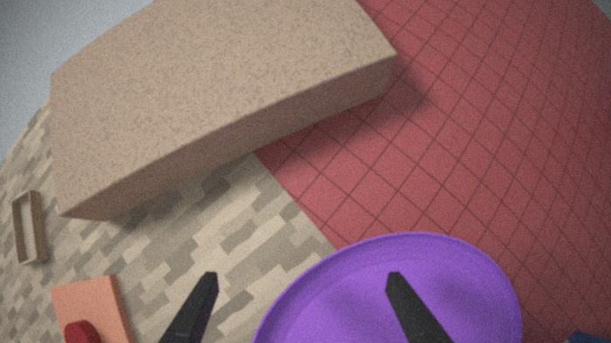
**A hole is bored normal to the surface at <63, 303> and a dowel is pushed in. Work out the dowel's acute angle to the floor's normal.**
0°.

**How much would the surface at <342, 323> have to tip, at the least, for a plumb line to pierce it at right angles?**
0°.

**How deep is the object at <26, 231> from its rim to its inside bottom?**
0.013 m.

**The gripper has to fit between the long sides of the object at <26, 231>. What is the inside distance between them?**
0.038 m.

